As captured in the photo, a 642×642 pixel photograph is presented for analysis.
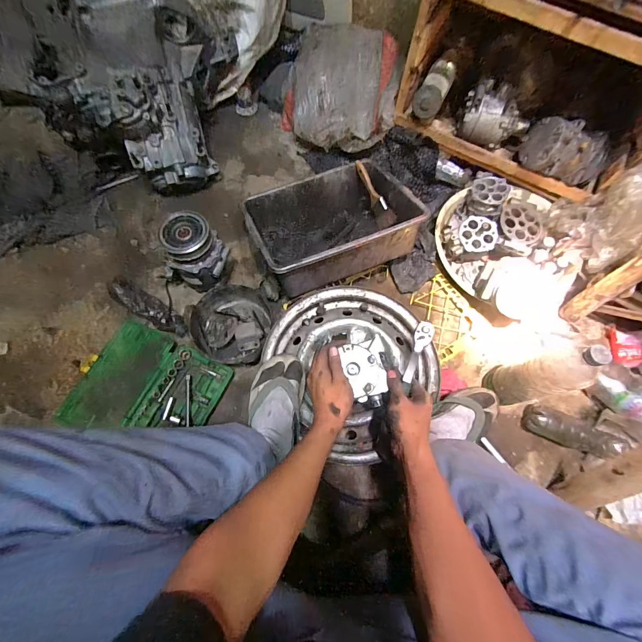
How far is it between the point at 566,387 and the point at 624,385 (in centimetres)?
28.4

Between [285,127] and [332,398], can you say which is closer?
[332,398]

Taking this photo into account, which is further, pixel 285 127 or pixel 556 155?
pixel 285 127

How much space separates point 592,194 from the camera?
0.831 m

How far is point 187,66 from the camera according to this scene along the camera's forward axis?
895 mm

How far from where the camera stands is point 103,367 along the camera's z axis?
0.797 m

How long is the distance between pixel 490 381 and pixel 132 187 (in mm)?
1092

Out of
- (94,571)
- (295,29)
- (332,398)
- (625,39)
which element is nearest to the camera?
(94,571)

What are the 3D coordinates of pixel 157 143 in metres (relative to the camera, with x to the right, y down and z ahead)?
(-0.420, -0.457, 0.854)

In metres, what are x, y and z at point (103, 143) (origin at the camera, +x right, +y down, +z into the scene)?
(-0.588, -0.482, 0.900)

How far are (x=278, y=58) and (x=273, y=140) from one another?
291mm

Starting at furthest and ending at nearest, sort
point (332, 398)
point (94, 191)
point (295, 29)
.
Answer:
point (295, 29), point (94, 191), point (332, 398)

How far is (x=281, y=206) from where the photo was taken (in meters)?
0.891

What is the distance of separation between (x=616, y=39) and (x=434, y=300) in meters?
0.578

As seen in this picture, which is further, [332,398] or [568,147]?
[568,147]

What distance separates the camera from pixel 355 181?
93.0 centimetres

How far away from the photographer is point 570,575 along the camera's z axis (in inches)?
13.55

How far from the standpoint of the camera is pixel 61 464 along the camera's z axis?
0.911 feet

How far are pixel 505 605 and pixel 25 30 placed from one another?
1640 millimetres

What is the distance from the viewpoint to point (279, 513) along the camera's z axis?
0.367 m

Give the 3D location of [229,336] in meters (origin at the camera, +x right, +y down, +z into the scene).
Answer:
(-0.217, 0.037, 0.790)

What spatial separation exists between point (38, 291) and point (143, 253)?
0.281 metres

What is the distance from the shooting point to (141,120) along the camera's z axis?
778mm
